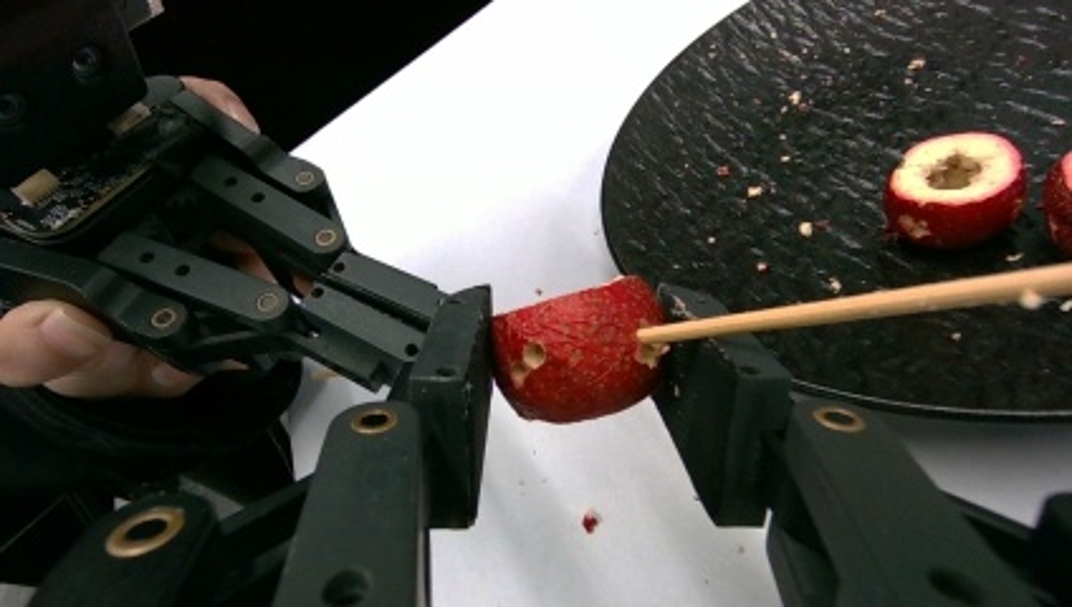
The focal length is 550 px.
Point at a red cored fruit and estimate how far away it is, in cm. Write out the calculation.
Location: (575, 365)
Edge pixels: (496, 381), (636, 339)
Apparent span = √((636 − 496)² + (381 − 339)²) = 146 px
Actual span ≈ 2.4 cm
Distance = focal length × actual span / apparent span = 550 × 2.4 / 146 = 9.0 cm
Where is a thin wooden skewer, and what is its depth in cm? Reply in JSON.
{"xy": [1022, 284], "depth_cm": 4.2}
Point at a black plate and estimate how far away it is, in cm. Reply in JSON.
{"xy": [787, 107], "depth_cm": 20.4}
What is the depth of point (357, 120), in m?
0.488
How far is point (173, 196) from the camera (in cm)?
14.6
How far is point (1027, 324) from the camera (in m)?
0.117
